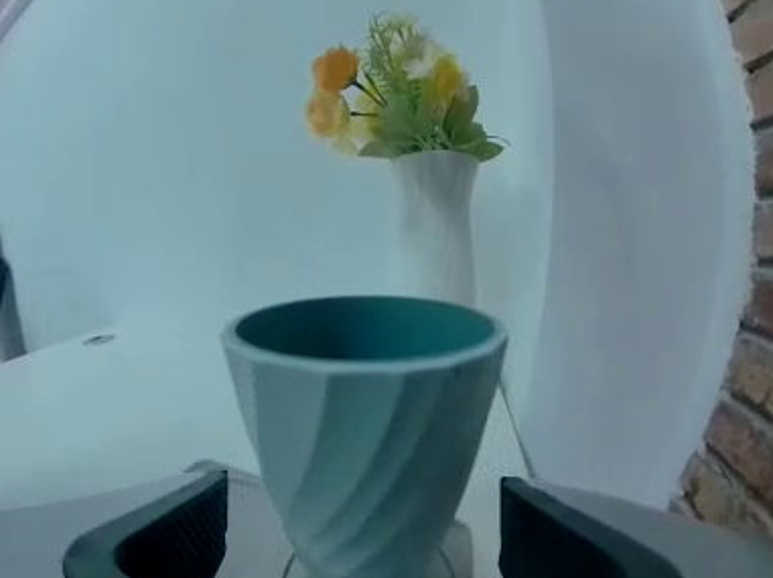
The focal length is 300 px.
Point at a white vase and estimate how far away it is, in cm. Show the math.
Position in the image: (431, 264)
Edge pixels: (398, 226), (469, 228)
Apparent span = sqrt((469 - 398)^2 + (228 - 226)^2) = 71 px
Physical span: about 6.1 cm
Distance from the camera = focal length * physical span / apparent span = 300 * 6.1 / 71 = 25.8 cm
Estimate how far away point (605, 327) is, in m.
0.220
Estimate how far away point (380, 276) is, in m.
0.411
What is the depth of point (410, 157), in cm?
23.3
